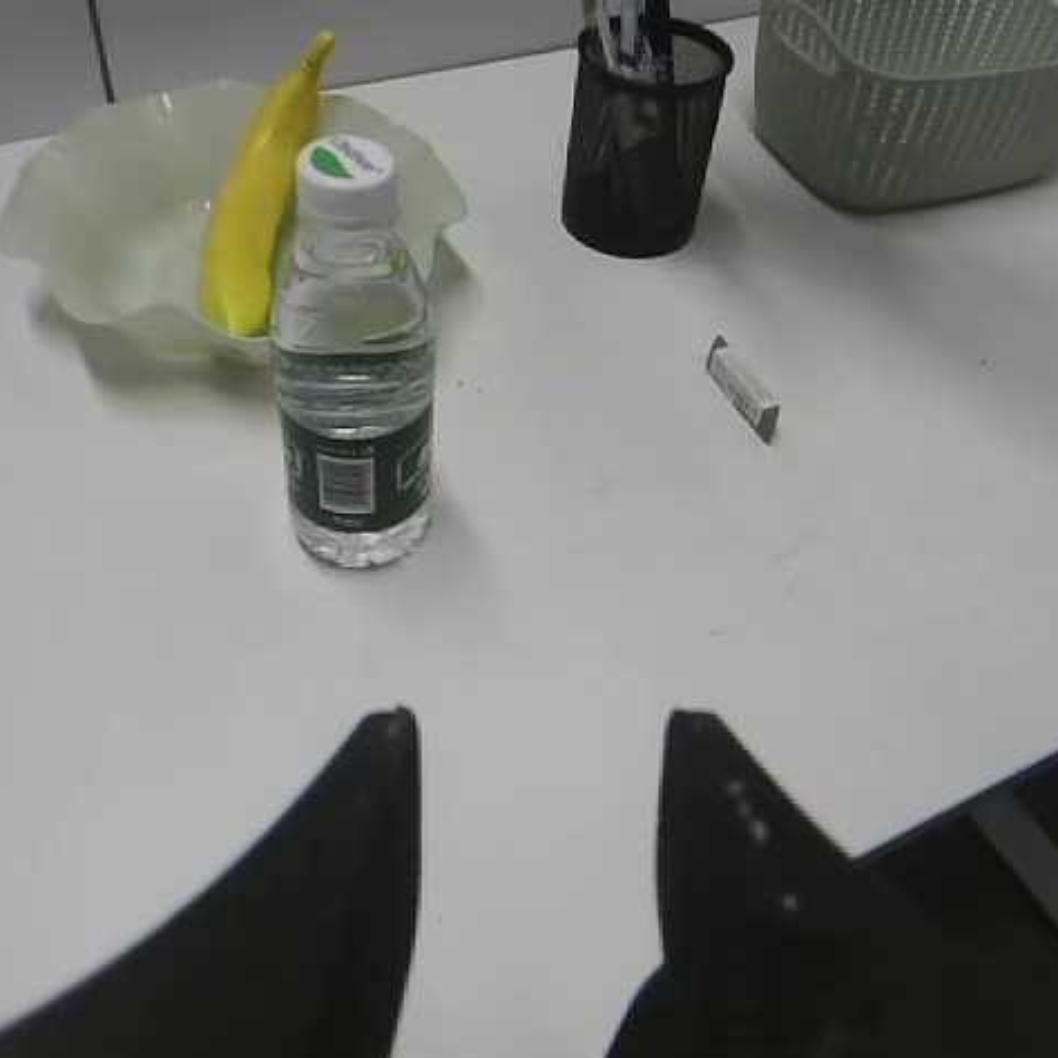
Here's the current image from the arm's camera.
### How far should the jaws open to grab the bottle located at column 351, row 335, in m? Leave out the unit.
0.055

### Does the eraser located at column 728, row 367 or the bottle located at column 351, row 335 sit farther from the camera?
eraser

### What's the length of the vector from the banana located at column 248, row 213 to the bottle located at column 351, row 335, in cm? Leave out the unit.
20.9

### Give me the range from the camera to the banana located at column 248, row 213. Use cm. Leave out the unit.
54.3

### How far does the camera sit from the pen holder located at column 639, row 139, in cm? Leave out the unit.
56.8

